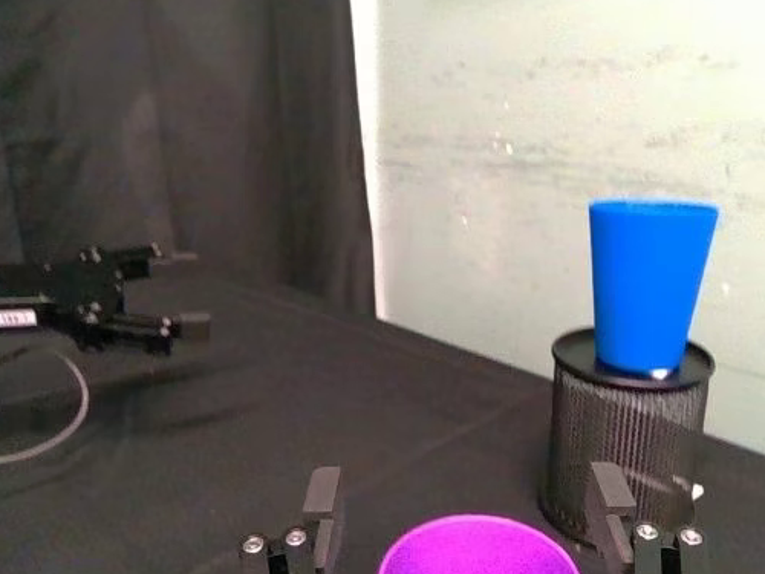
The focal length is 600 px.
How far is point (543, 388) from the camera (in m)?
0.517
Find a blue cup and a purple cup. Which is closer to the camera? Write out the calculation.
Blue cup: pixel (652, 247), depth ≈ 28.4 cm
Purple cup: pixel (468, 560), depth ≈ 21.3 cm
Compare the depths: 21.3 < 28.4
Closer: purple cup
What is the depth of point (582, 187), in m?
0.786
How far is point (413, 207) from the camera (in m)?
1.046
